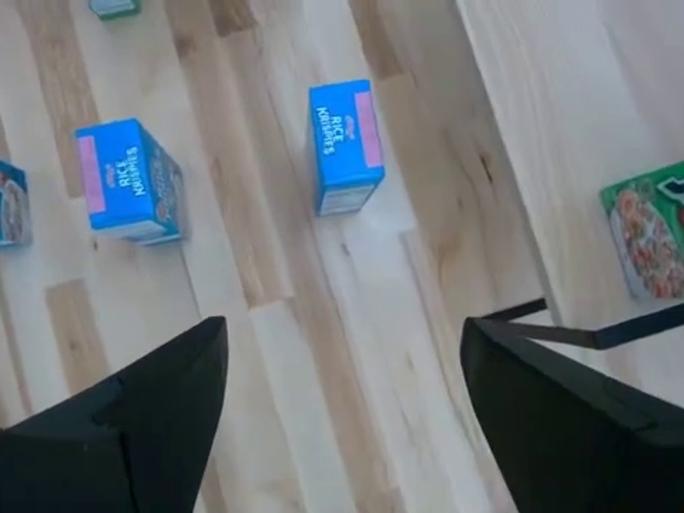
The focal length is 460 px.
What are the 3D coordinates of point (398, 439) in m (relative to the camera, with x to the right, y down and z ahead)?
(0.050, 0.168, 0.426)

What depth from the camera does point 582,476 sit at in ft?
0.228

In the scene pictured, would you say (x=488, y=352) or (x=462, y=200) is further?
(x=462, y=200)

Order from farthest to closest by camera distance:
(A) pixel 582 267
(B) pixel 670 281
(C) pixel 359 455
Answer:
(C) pixel 359 455
(A) pixel 582 267
(B) pixel 670 281

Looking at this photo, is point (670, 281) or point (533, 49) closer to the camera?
point (670, 281)

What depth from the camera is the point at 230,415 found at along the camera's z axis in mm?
413

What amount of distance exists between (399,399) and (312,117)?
263 mm

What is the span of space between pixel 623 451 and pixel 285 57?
45.3cm

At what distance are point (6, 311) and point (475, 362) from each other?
17.83 inches

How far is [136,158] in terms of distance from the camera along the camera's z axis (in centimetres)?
30.4

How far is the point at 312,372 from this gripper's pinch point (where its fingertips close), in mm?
328

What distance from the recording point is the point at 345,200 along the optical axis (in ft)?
1.248

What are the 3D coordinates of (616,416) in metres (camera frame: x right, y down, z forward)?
(0.037, 0.022, 0.065)

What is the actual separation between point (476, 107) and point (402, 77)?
0.078 meters

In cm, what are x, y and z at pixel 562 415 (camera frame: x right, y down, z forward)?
(3.4, 2.4, 7.3)

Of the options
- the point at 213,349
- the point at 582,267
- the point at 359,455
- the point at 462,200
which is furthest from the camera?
the point at 462,200

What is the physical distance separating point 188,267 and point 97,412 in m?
0.378

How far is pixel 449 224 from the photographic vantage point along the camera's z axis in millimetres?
449

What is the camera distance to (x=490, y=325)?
10.4cm

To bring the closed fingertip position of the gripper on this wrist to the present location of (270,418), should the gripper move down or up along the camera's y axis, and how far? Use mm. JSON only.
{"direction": "down", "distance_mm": 129}

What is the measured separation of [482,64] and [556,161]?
78 mm

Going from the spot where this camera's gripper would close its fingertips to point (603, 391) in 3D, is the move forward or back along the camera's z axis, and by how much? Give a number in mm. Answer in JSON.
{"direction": "back", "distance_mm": 38}

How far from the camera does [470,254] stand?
44.8 cm

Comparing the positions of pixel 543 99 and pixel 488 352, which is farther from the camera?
pixel 543 99

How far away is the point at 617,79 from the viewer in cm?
31.2

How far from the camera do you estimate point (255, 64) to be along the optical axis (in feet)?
1.456

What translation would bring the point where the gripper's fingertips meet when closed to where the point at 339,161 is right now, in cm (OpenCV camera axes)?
(-0.4, -8.4, 20.8)
